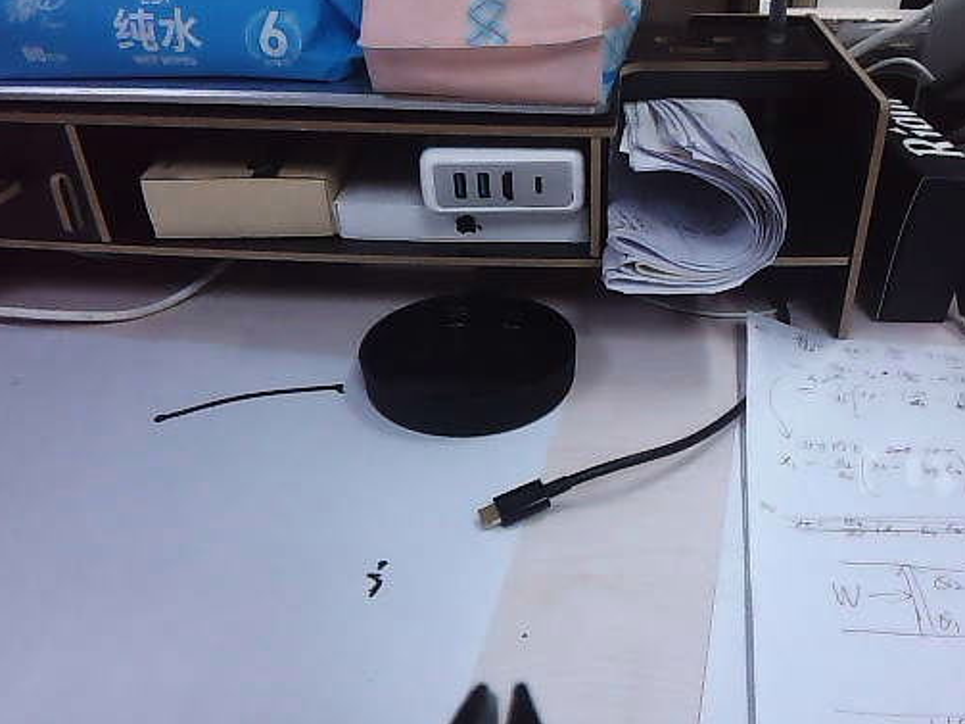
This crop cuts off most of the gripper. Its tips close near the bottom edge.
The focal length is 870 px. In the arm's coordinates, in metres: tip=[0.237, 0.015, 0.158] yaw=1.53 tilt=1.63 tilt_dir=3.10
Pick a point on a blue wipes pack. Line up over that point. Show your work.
Blue wipes pack: pixel (106, 4)
Where the gripper would land: below the picture
Offset right in the picture ≈ -0.212 m
Offset up in the picture ≈ 0.341 m
Picture right, in the arm's axes = (cos(yaw), sin(yaw)) = (cos(1.53), sin(1.53)) = (0.041, 0.999)
Picture up, in the arm's axes = (-sin(yaw), cos(yaw)) = (-0.999, 0.041)
Move = offset right × picture right + offset up × picture up = -0.212 × (0.041, 0.999) + 0.341 × (-0.999, 0.041) = (-0.349, -0.198) m
New position = tip + move = (0.237, 0.015) + (-0.349, -0.198) = (-0.112, -0.183) m
Length of the move = √((-0.349)² + (-0.198)²) = 0.401 m
Lined up to begin with (within 0.02 m)? 0.401 ≥ 0.02, so no
